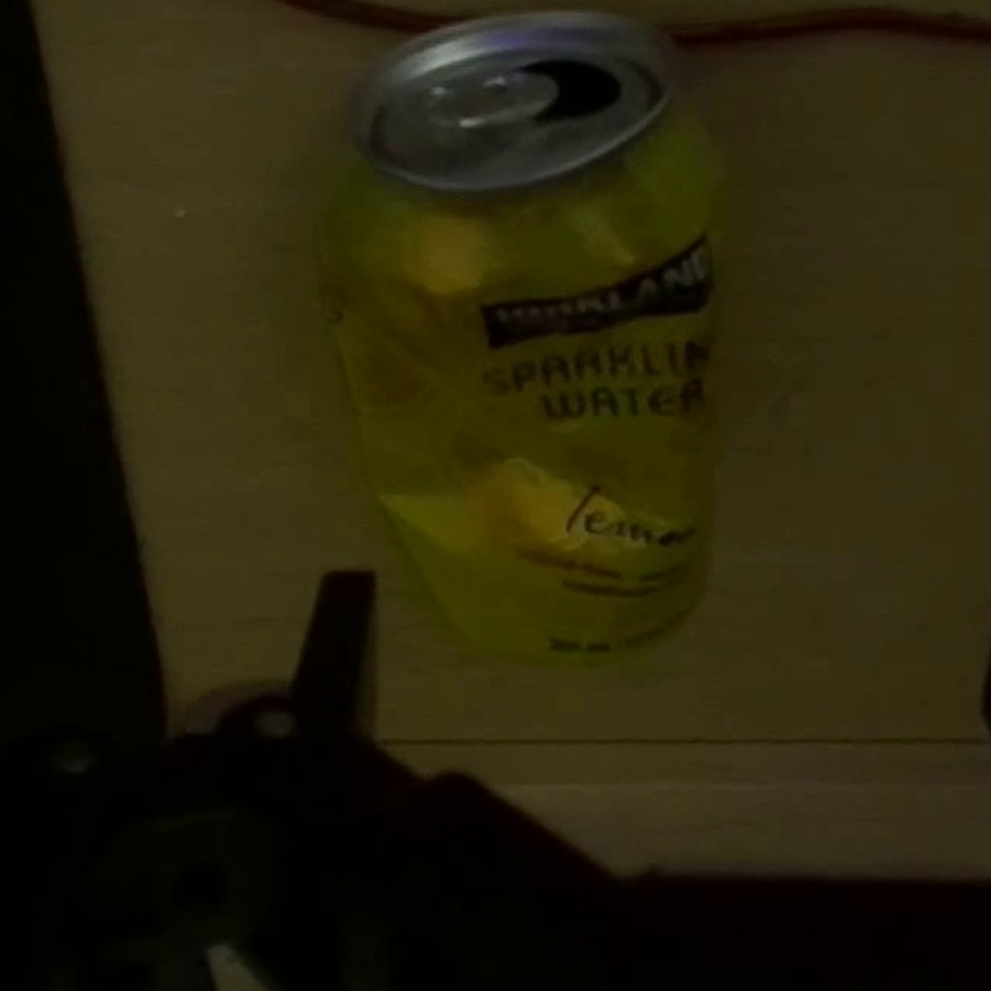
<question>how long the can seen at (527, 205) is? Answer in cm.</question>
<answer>approximately 12.5 centimeters</answer>
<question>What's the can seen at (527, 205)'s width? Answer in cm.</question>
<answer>approximately 6.6 centimeters</answer>
